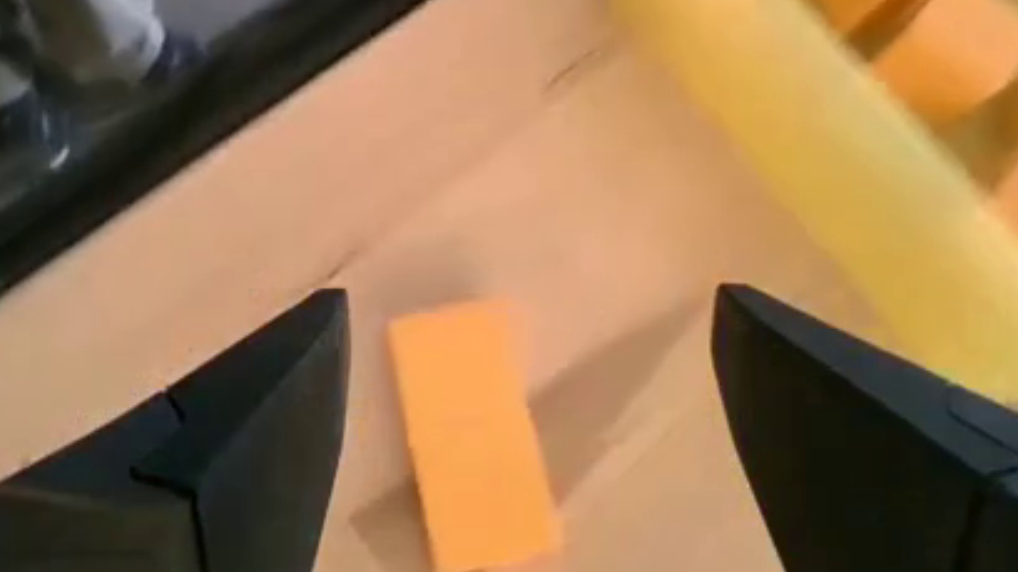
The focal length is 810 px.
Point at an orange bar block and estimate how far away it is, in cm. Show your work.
Position in the image: (954, 58)
Edges: (916, 13), (1000, 90)
Apparent size = √((1000 − 916)² + (90 − 13)²) = 114 px
Actual size ≈ 3.2 cm
Distance from the camera = focal length × actual size / apparent size = 810 × 3.2 / 114 = 22.7 cm
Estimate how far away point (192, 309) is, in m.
0.220
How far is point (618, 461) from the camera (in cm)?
21.3
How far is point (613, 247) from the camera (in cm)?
23.6
